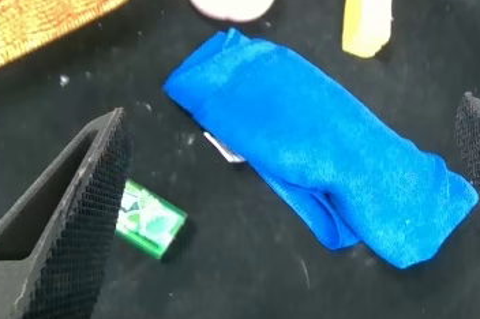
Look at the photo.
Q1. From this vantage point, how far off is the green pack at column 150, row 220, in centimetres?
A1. Roughly 25.4 centimetres

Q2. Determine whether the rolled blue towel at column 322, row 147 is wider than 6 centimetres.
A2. Yes

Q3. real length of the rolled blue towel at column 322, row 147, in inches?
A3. Roughly 7.8 inches

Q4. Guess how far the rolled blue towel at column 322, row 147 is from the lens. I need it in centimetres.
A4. Roughly 26.6 centimetres

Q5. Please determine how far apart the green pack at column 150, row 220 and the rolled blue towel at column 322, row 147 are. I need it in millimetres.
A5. Roughly 110 millimetres

